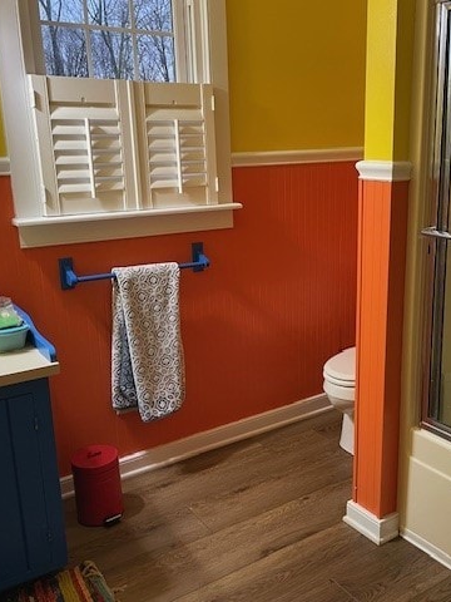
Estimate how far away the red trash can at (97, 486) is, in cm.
226.0
